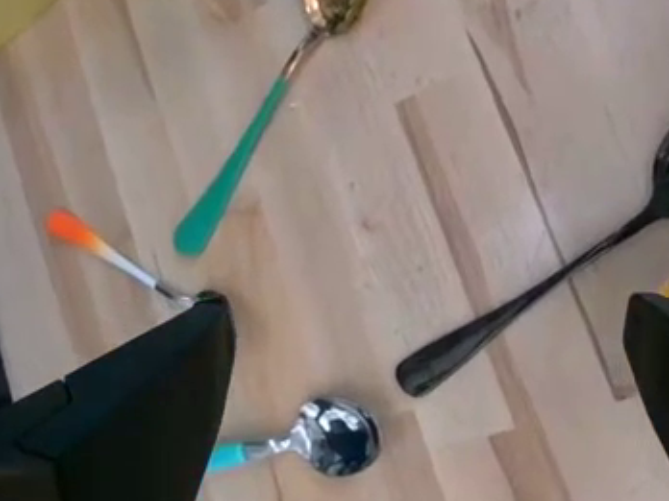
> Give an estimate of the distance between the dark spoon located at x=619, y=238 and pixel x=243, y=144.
190mm
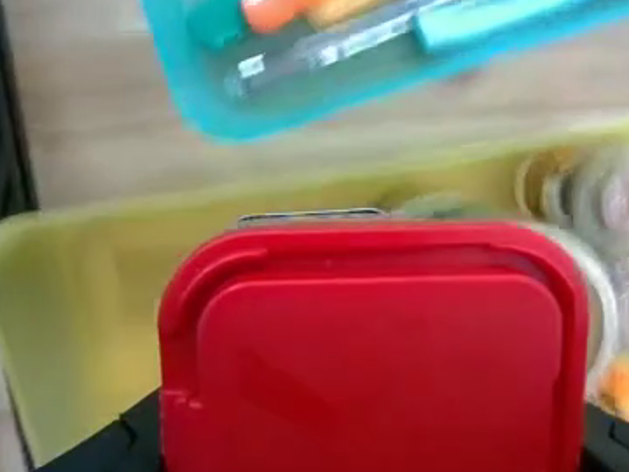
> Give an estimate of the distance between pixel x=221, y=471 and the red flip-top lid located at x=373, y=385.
19mm
